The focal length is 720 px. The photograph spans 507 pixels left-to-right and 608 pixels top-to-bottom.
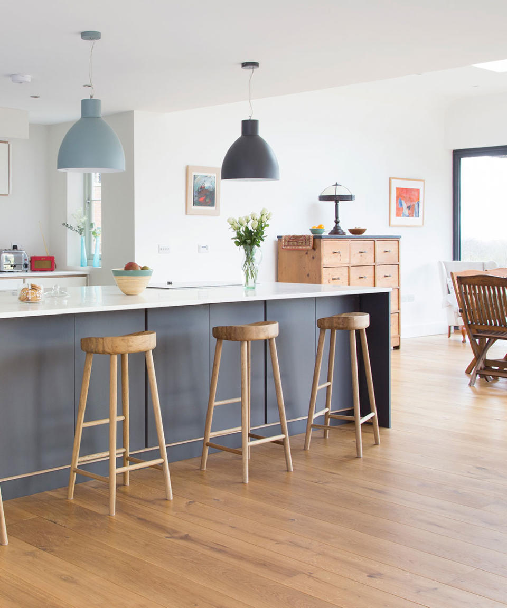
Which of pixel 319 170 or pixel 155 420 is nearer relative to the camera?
pixel 155 420

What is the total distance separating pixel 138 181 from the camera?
20.8 ft

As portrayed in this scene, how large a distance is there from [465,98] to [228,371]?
21.8 ft

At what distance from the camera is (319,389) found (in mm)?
4285

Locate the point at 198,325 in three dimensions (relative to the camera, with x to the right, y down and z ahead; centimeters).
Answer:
(-31, 12, 400)

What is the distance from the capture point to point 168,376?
12.7 feet

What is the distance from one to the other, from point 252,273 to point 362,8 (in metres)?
1.76

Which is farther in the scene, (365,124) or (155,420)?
(365,124)

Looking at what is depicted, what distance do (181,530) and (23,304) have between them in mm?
1296

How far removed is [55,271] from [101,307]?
13.6ft

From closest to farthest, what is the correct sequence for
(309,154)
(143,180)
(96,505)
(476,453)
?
(96,505), (476,453), (143,180), (309,154)

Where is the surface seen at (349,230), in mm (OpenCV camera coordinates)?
(1058, -803, 7934)

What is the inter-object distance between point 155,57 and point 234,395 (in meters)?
2.14

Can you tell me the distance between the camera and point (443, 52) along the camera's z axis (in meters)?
4.36

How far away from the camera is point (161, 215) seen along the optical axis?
650 centimetres

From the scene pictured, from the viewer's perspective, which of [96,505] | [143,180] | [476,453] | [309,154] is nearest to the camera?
[96,505]

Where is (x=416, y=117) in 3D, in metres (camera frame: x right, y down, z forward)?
(2.05, -2.35, 9.09)

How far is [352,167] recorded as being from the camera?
8336 mm

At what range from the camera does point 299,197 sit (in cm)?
779

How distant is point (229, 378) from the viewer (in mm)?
4137

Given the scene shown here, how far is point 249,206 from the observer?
726 centimetres

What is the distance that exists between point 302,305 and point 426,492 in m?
1.52

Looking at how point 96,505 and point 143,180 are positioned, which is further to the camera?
point 143,180
